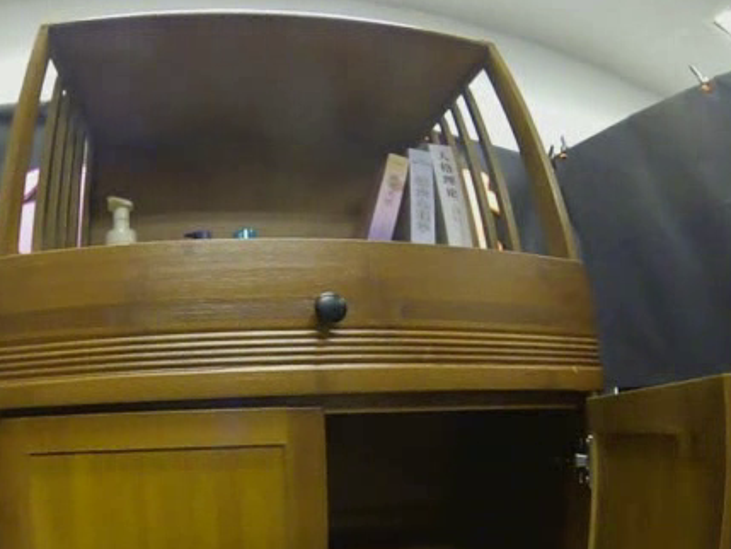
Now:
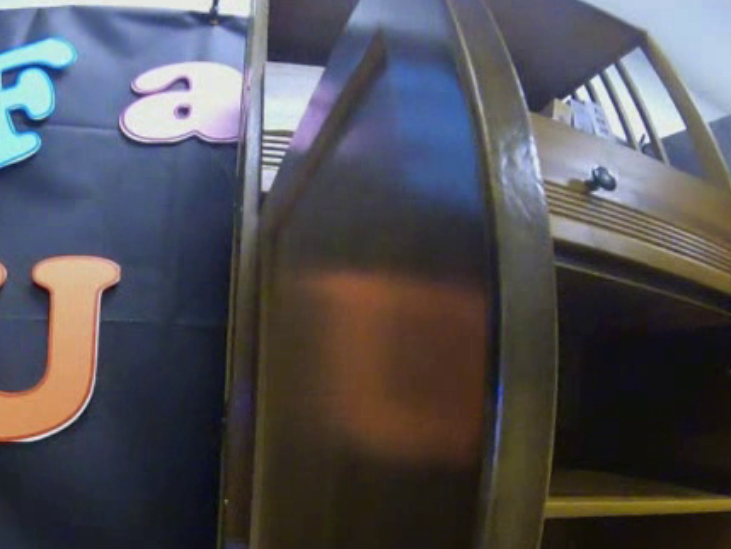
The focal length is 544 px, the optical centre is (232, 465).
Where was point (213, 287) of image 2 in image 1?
hidden
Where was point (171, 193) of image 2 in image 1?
hidden
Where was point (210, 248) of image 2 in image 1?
hidden
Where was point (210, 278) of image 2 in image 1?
hidden
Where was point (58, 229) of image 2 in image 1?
out of view
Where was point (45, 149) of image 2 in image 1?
out of view
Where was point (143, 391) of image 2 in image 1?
hidden
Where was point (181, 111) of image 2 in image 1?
hidden
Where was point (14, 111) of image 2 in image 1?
out of view
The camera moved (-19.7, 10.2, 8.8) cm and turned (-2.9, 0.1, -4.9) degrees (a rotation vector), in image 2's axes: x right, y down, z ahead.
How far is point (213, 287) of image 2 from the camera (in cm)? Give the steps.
Same point in image 1: hidden, so can't triangulate
Estimated depth ≈ 69.2 cm
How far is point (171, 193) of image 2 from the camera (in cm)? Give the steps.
Same point in image 1: hidden, so can't triangulate
Estimated depth ≈ 67.4 cm
